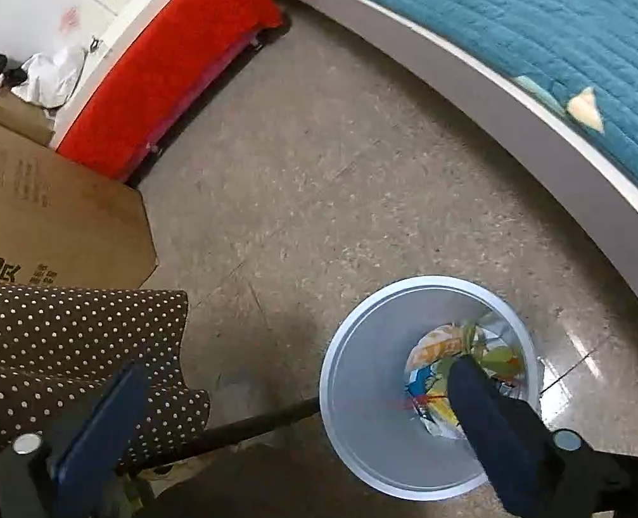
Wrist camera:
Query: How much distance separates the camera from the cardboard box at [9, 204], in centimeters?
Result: 72
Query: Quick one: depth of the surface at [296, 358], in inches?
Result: 31
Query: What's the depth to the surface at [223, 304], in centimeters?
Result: 93
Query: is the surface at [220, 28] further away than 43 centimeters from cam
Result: Yes
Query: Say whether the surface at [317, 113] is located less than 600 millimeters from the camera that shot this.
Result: No
